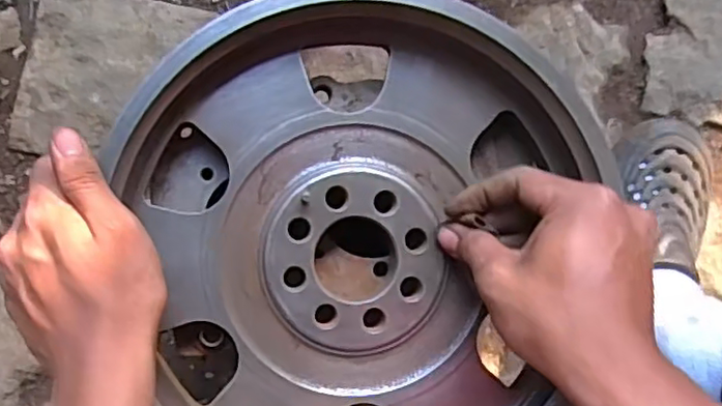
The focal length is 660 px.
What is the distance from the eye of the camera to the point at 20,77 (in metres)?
0.653

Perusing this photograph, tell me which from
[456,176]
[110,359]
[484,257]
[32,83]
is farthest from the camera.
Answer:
[32,83]

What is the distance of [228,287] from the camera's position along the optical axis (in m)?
0.390

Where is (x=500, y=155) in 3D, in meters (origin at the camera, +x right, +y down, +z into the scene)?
(0.089, -0.030, 0.439)

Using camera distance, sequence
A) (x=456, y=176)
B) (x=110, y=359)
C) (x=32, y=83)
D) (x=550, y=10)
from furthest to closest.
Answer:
(x=550, y=10)
(x=32, y=83)
(x=456, y=176)
(x=110, y=359)

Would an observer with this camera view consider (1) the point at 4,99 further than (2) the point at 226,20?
Yes

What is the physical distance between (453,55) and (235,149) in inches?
5.61

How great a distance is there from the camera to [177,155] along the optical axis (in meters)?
0.409

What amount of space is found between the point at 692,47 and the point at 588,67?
9.9 cm

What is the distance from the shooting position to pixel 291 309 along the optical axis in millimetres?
391

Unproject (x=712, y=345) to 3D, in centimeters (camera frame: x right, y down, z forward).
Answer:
(26.7, 11.0, 52.9)

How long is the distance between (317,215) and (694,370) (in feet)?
1.109

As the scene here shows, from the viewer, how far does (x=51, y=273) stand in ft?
1.032

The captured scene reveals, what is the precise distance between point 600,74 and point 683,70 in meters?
0.077

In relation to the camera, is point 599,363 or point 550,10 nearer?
point 599,363

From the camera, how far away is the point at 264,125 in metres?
0.397

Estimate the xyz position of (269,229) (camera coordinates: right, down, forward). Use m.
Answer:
(-0.055, 0.016, 0.394)

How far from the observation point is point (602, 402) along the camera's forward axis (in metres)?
0.300

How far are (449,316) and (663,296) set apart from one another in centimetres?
25.4

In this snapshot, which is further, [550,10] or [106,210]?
[550,10]

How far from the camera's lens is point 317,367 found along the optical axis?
0.398m

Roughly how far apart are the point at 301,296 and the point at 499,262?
4.64 inches

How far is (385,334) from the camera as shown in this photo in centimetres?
39.9
